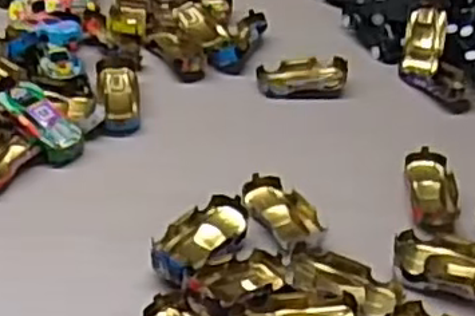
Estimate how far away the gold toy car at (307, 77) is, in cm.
58.3
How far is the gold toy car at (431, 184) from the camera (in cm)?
50.9
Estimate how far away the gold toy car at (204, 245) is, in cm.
44.6
